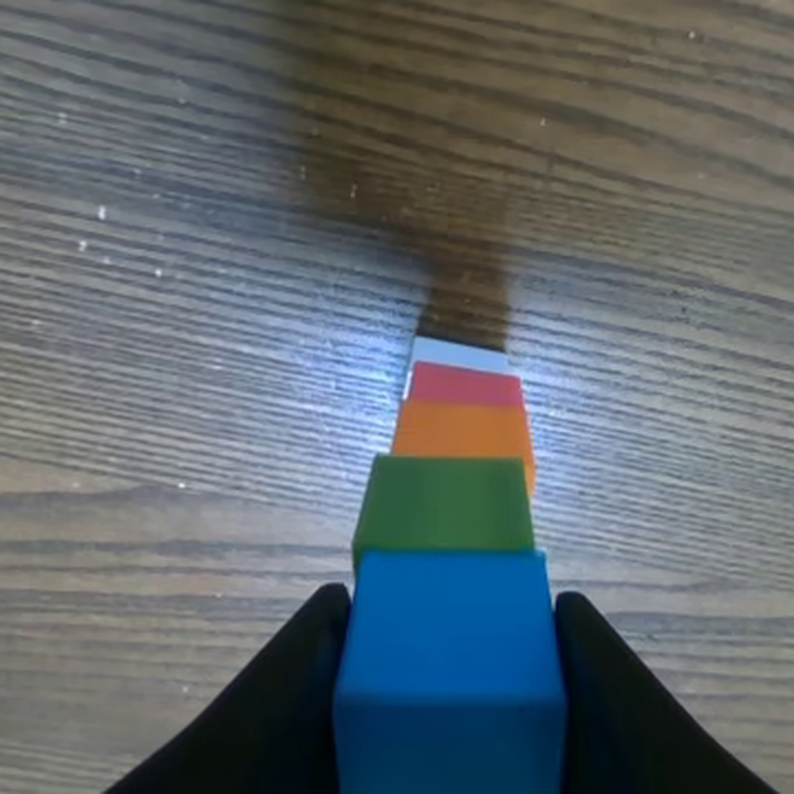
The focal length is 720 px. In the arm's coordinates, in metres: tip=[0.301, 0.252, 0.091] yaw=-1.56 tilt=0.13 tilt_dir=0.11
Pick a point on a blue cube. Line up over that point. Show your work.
Blue cube: pixel (446, 684)
Spot straight below the gripper: (448, 626)
Gap right in the picture ≈ 0.000 m
Gap up in the picture ≈ 0.006 m, after correcting for the viewing angle (in raw pixels, the point is below the landing spot)
Picture right, in the arm's axes = (cos(yaw), sin(yaw)) = (cos(-1.56), sin(-1.56)) = (0.011, -1.000)
Picture up, in the arm's axes = (-sin(yaw), cos(yaw)) = (1.000, 0.011)
Move = gap right * picture right + gap up * picture up = 0.000 * (0.011, -1.000) + 0.006 * (1.000, 0.011) = (0.006, 0.000) m
New position = tip + move = (0.301, 0.252) + (0.006, 0.000) = (0.307, 0.252) m
Distance to move = sqrt(0.006^2 + 0.000^2) = 0.006 m
Lined up before the move (within 0.02 m)? 0.006 < 0.02, so yes
